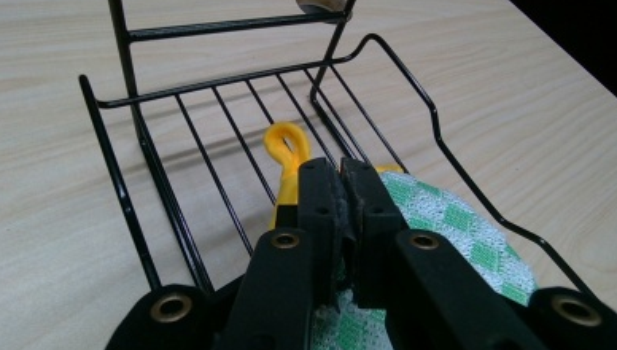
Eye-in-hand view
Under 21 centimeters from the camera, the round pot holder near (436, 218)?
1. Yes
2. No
1
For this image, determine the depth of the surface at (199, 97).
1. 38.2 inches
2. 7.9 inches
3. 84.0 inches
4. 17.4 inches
2
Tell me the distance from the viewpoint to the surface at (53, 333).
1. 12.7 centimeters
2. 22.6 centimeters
1
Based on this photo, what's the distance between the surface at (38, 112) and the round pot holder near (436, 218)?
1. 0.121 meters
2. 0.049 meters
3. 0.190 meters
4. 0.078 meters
3
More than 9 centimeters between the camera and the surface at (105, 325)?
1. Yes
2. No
1
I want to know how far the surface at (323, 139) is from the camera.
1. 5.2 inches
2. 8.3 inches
2
